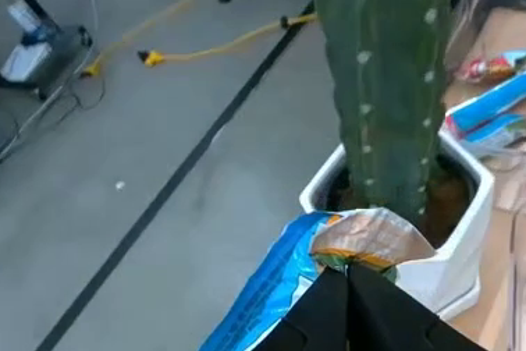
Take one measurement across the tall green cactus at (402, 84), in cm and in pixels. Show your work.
True size ≈ 6.2 cm
Opposite edges: (332, 78), (444, 89)
Size in the image = √((444 - 332)² + (89 - 78)²) = 113 px
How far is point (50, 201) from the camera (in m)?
2.212
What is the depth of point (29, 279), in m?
1.928
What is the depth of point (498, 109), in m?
0.533
